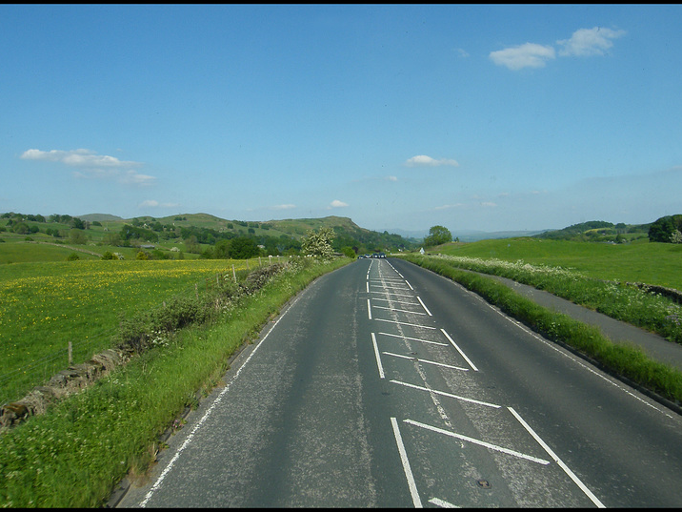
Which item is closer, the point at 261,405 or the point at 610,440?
the point at 610,440

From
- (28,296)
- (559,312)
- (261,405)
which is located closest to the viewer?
(261,405)

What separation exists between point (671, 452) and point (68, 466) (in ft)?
31.1

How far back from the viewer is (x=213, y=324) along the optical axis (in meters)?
15.8

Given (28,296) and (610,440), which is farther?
(28,296)

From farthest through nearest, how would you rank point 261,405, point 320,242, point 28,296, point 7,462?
point 320,242
point 28,296
point 261,405
point 7,462

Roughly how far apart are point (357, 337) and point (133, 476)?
951cm

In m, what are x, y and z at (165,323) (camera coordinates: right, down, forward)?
(-5.94, 2.31, 14.30)

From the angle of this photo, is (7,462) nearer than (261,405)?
Yes

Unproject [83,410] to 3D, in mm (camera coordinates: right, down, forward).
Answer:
(-4666, 2805, 7690)

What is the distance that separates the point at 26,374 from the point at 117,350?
3.97 m

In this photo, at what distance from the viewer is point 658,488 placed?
232 inches

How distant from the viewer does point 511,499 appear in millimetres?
5708

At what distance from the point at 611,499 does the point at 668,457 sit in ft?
6.34

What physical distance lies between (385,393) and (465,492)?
3851 millimetres

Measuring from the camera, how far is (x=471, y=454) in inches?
272

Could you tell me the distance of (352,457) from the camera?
22.4ft

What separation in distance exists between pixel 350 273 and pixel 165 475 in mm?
37722

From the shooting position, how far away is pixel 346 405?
29.2 feet

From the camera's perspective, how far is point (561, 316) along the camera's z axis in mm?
15531

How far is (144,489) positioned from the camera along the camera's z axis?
20.0ft

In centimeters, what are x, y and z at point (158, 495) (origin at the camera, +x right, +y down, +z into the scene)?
(-256, 336, 593)

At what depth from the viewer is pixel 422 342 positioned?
1430 centimetres
